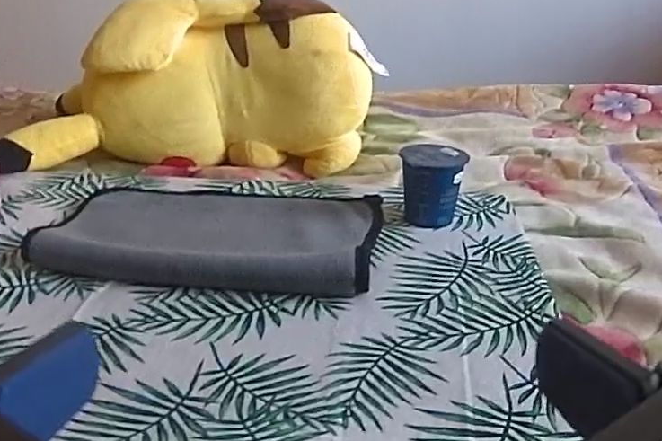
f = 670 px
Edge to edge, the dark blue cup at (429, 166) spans 53 mm.
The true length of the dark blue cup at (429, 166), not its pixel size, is 82 mm.
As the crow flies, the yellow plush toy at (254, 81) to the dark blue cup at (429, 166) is 302 mm.
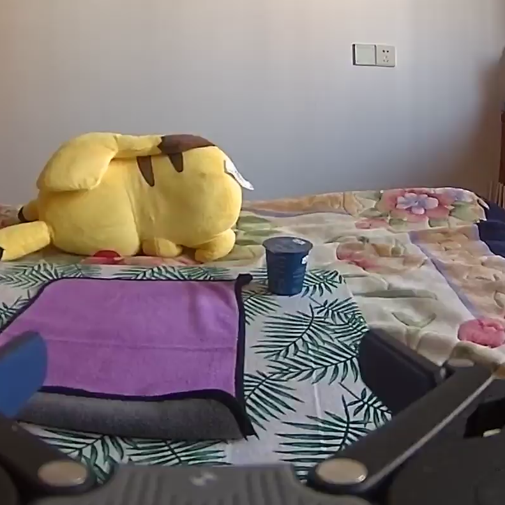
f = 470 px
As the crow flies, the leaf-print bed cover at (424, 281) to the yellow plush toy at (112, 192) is 558 mm.
